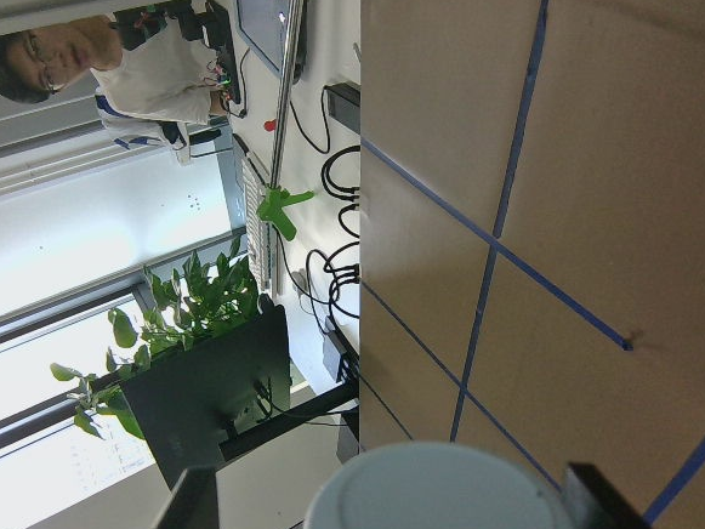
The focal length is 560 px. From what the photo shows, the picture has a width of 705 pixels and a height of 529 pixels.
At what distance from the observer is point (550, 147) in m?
0.453

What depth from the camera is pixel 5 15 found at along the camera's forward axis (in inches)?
15.94

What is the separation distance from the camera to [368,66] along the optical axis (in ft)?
2.067

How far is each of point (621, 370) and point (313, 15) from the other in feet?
2.117

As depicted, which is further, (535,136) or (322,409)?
(322,409)

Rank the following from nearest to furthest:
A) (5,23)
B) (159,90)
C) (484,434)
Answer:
(5,23) → (484,434) → (159,90)

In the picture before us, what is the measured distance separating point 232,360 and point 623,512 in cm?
98.7

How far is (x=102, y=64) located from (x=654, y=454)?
4.587ft

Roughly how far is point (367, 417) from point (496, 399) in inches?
18.31

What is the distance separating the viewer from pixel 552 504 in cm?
11.3

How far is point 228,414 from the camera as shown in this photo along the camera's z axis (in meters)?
1.157

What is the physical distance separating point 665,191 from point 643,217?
27 millimetres

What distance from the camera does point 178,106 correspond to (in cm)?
152.4

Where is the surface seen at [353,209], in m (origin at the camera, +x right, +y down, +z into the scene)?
(0.002, -0.084, 0.859)

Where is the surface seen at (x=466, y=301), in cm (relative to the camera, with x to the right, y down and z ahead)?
(12.9, 4.2, 63.9)

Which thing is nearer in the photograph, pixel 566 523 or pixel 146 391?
pixel 566 523

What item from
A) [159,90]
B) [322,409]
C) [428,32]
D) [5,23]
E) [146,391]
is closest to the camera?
[5,23]

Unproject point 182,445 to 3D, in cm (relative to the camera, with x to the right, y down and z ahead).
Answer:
(-34.5, 36.8, 113.5)

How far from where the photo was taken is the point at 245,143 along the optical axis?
131.3cm

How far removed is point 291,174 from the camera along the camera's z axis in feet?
3.756

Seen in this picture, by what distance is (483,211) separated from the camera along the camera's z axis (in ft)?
1.813

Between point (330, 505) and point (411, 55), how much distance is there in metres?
0.514

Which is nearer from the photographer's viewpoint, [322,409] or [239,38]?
[239,38]
